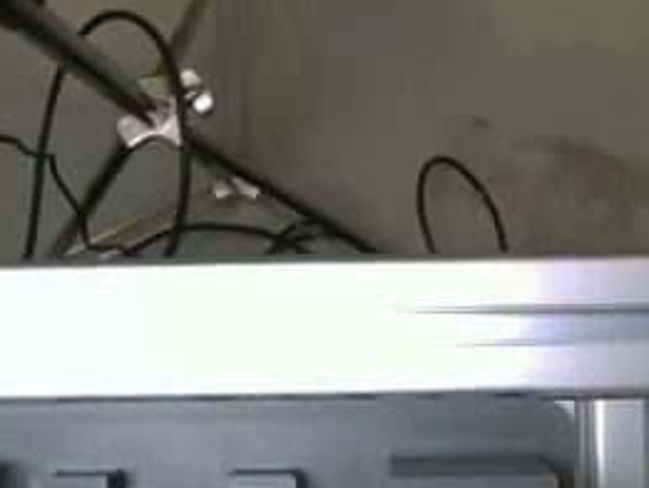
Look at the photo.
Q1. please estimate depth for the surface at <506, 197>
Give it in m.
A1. Around 1.098 m

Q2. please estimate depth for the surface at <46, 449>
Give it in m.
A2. Around 0.258 m

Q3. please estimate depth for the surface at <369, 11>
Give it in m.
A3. Around 1.140 m

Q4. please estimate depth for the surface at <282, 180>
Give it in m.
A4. Around 1.124 m

